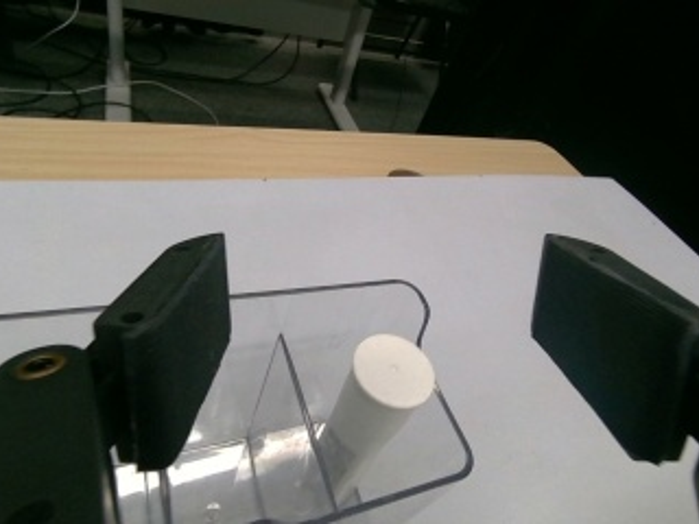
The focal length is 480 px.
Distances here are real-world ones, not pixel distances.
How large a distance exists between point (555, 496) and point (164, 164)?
12.65 inches

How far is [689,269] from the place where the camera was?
427mm

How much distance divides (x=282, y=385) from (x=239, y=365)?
0.062 feet

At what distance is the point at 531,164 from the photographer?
522 mm

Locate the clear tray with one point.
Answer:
(442,444)

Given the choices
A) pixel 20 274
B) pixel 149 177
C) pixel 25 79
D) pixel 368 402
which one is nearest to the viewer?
pixel 368 402

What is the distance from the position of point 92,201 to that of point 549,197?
14.74 inches

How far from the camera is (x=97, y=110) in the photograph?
1387mm

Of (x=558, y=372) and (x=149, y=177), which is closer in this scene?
(x=558, y=372)

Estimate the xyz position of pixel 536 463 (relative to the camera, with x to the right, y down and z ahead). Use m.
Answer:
(0.097, 0.105, 0.244)

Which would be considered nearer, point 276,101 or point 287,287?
point 287,287

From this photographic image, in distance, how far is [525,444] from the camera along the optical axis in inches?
9.83

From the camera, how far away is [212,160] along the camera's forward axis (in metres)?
0.363

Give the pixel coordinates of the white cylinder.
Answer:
(381,398)

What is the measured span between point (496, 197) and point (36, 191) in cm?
33.9

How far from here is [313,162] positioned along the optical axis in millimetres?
399

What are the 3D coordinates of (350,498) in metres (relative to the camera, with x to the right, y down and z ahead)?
(0.000, 0.098, 0.195)

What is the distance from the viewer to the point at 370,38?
2.150m

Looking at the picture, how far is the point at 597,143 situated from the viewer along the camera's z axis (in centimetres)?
102.9
